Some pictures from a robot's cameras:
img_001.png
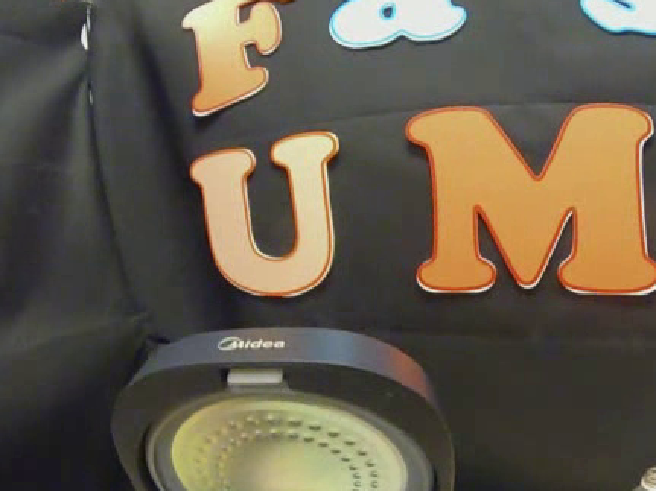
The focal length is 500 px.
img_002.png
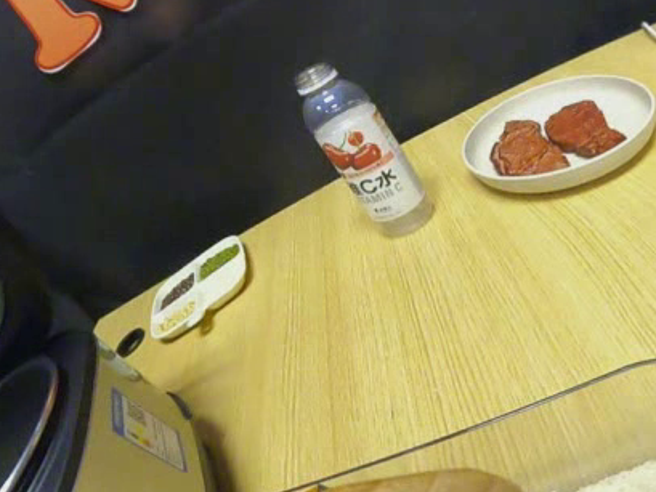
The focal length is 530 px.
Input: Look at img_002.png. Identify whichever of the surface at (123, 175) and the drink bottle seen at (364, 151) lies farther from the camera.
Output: The surface at (123, 175)
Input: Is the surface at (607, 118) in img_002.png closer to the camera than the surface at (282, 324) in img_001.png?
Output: Yes
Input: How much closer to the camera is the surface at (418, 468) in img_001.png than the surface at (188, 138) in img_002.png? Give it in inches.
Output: 15.4 inches
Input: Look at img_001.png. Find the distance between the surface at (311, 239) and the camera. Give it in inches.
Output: 33.4 inches
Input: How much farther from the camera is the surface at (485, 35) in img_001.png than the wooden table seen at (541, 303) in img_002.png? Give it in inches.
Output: 15.2 inches
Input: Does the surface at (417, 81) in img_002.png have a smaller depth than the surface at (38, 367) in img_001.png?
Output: Yes
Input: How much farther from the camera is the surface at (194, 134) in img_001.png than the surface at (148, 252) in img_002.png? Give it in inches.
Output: 7.2 inches
